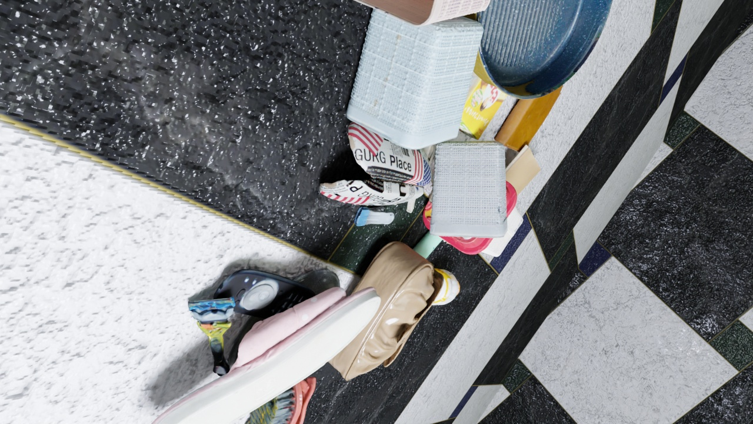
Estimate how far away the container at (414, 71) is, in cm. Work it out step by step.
Edges: (445, 20), (413, 149)
Physical span ≈ 12.6 cm
Span in the image = √((445 − 413)² + (149 − 20)²) = 133 px
Focal length ≈ 540 px
Depth = focal length × physical span ÷ span in the image = 540 × 12.6 ÷ 133 = 51.2 cm
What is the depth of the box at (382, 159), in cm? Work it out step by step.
Edges: (348, 141), (431, 176)
Physical span ≈ 10.1 cm
Span in the image = √((431 − 348)² + (176 − 141)²) = 90 px
Depth = focal length × physical span ÷ span in the image = 540 × 10.1 ÷ 90 = 60.6 cm
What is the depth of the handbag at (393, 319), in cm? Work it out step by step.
Edges: (422, 256), (341, 376)
Physical span ≈ 20.6 cm
Span in the image = √((422 − 341)² + (376 − 256)²) = 145 px
Depth = focal length × physical span ÷ span in the image = 540 × 20.6 ÷ 145 = 76.7 cm
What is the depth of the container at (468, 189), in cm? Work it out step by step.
Edges: (468, 141), (468, 237)
Physical span ≈ 12.0 cm
Span in the image = 237 − 141 = 96 px
Depth = focal length × physical span ÷ span in the image = 540 × 12.0 ÷ 96 = 67.5 cm
